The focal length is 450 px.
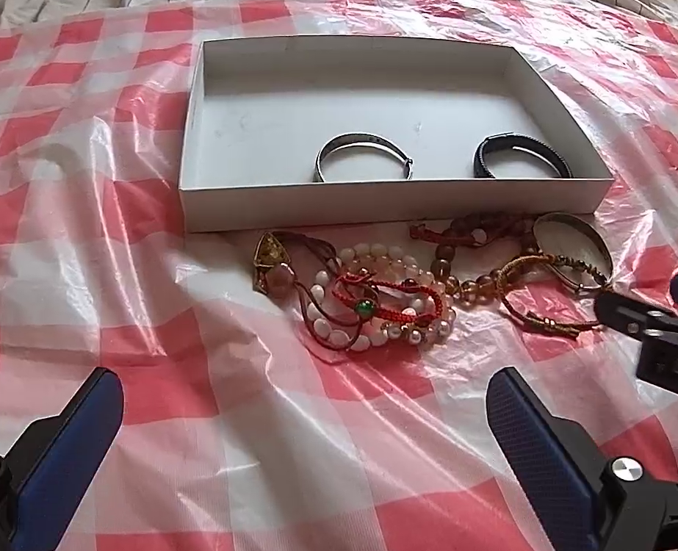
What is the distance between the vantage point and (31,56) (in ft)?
1.230

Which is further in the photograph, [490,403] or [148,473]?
[148,473]

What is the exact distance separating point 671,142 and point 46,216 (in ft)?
1.633

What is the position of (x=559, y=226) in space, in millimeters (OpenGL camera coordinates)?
(154, 32, -288)

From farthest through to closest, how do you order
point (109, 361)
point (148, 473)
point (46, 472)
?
point (109, 361), point (148, 473), point (46, 472)

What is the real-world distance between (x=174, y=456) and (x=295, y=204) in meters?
0.146

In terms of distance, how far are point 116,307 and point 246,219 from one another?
87 mm

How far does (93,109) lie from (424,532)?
33.9cm

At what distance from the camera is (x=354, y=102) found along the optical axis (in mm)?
342

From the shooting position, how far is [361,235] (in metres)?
0.263

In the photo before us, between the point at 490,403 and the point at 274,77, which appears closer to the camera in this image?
the point at 490,403

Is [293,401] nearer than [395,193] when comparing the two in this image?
Yes

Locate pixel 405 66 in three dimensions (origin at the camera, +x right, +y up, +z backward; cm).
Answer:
(6.2, 18.4, -37.0)

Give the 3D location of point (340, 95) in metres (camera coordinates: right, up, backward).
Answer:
(0.003, 0.145, -0.346)

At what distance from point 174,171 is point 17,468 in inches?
9.46

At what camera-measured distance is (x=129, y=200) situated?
252 millimetres

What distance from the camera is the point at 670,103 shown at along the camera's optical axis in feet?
1.280

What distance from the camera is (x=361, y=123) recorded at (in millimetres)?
327

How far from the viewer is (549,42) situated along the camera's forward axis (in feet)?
1.568

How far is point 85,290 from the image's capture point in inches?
8.31

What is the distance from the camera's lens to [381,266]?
0.247 m

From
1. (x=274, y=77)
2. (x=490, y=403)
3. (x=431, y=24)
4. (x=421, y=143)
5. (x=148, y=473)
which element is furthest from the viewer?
(x=431, y=24)

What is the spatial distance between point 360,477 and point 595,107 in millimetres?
383
